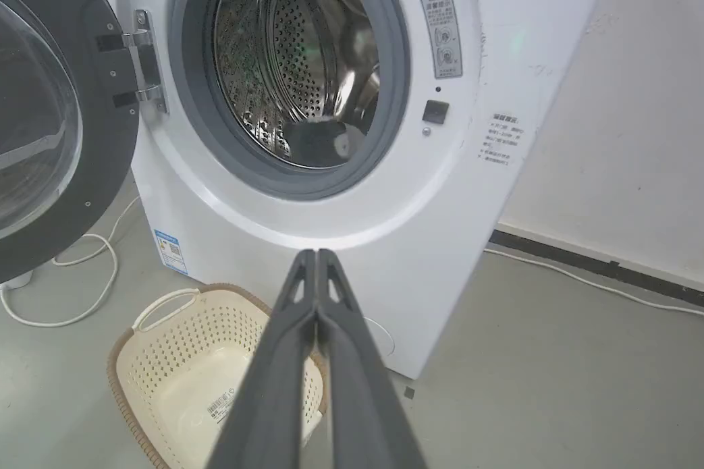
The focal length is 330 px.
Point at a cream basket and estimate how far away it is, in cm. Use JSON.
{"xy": [179, 358], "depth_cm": 59.4}
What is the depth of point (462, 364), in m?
0.648
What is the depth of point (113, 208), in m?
1.021
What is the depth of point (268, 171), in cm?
52.5
